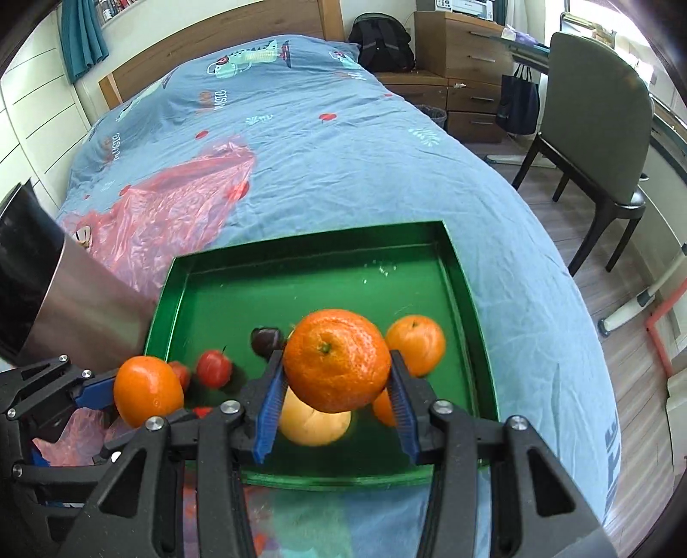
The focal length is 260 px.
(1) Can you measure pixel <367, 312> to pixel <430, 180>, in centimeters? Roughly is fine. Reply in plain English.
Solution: ~21 centimetres
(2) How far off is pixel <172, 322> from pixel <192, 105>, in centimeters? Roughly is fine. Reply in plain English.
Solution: ~96 centimetres
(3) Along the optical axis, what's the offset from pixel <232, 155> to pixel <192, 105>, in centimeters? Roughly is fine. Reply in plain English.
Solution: Around 29 centimetres deeper.
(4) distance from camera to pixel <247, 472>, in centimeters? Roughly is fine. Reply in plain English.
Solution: I'd estimate 16 centimetres.
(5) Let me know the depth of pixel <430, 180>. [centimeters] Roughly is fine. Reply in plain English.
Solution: Roughly 32 centimetres.
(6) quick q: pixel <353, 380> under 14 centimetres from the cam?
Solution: Yes.
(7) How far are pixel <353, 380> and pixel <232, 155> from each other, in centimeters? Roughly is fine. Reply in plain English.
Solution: ~50 centimetres
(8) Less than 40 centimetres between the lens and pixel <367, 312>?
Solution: Yes.
